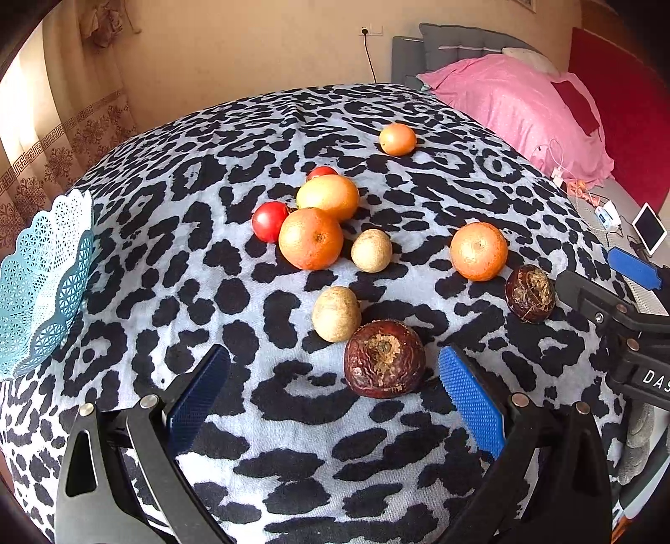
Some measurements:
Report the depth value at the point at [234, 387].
4.8in or so.
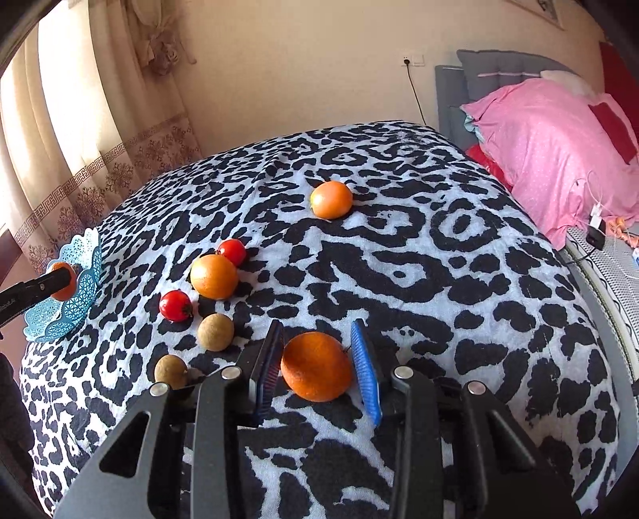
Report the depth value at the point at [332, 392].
4.5in or so.
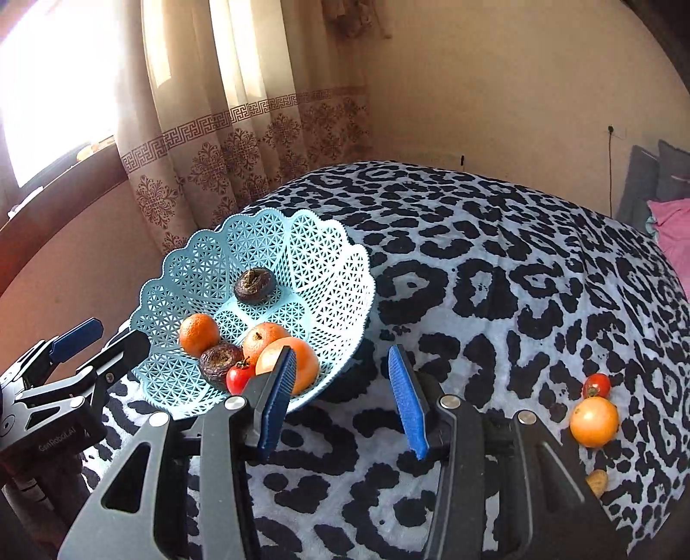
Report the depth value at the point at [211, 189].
23.7in or so.
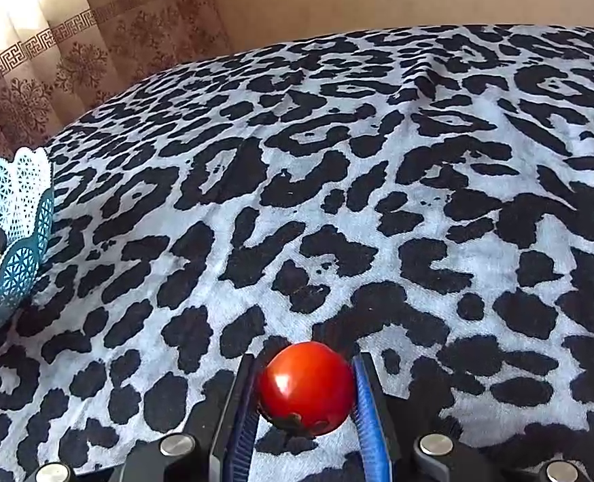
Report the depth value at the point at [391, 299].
6.8in or so.
